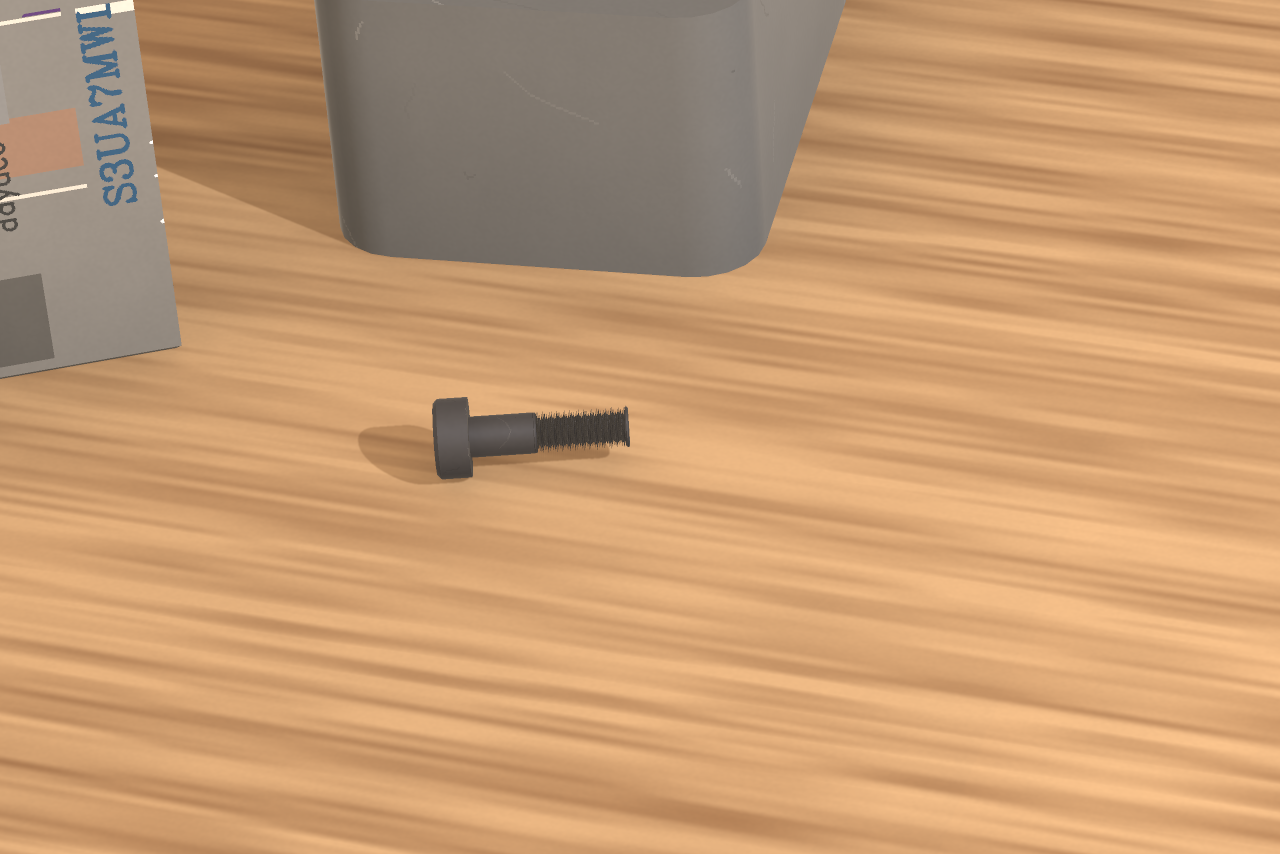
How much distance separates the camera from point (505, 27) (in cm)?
67.7

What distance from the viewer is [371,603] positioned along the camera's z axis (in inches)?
25.05

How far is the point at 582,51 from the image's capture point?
67.6cm

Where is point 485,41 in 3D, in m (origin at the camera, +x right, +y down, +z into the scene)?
(-0.022, -0.056, 0.679)

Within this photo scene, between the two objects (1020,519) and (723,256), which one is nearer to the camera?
(1020,519)

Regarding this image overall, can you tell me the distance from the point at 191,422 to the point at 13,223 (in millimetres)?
38

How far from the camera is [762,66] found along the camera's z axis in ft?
2.259

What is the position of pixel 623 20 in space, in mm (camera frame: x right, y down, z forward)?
(-2, -59, 672)

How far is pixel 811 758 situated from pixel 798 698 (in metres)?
0.012

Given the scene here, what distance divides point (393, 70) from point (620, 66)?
0.034m

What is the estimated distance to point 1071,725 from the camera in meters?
0.607

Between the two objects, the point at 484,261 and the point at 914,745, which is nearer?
the point at 914,745

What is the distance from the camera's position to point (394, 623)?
63.2cm

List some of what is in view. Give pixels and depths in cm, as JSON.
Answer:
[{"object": "bolt", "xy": [513, 434], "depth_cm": 65.4}]

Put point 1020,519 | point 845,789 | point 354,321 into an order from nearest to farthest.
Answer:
1. point 845,789
2. point 1020,519
3. point 354,321

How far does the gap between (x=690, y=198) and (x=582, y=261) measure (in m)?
0.021

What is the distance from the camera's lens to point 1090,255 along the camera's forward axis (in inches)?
27.35

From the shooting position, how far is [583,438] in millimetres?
655
